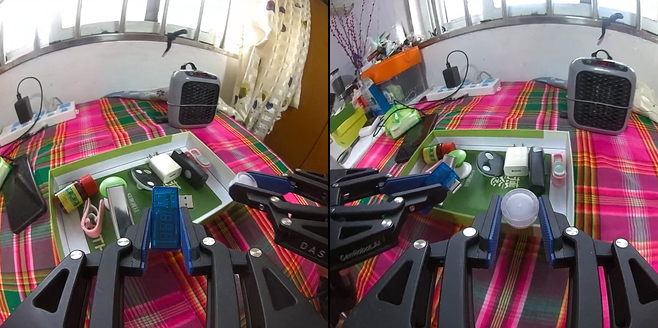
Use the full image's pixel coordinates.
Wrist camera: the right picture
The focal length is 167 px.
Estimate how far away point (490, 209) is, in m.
0.099
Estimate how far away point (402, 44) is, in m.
0.397
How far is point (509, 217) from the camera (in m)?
0.111
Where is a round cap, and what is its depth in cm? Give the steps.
Position in the image: (520, 211)
Edge pixels: (520, 188), (520, 229)
Span in pixels = 229 − 188 = 41 px
True span ≈ 2.9 cm
Depth = focal length × true span / span in pixels = 167 × 2.9 / 41 = 11.8 cm
